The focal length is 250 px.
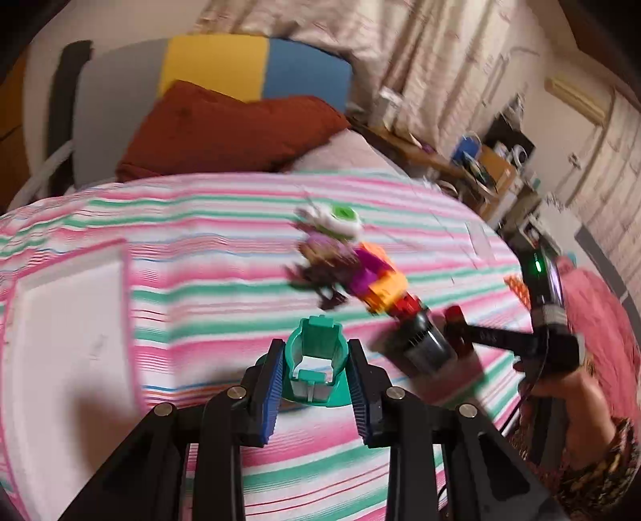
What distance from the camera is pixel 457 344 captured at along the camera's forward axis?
254mm

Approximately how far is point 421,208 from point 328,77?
0.715 metres

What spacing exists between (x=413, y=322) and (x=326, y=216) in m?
0.185

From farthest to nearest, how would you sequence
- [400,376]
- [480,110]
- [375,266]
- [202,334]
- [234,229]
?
[480,110]
[234,229]
[375,266]
[400,376]
[202,334]

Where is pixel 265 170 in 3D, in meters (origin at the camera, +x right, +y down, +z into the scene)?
(-0.114, -0.250, 0.516)

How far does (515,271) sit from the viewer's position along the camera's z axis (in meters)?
0.515

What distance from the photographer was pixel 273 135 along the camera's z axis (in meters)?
0.478

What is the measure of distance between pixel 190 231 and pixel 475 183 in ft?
6.012

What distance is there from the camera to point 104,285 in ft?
0.638

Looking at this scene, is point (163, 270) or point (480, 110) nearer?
point (163, 270)

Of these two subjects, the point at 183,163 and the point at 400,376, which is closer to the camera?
the point at 400,376

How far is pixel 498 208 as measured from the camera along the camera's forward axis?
1735 mm

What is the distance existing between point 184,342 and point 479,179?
1.954m

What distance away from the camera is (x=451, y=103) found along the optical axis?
1096mm

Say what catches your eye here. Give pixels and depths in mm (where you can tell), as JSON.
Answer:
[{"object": "green plastic holder", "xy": [315, 367]}, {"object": "striped bed", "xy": [200, 249], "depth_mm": 266}]

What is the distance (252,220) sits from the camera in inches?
13.16

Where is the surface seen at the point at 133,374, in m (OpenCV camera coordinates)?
(-0.153, 0.080, 0.154)

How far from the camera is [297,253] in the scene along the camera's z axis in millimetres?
313
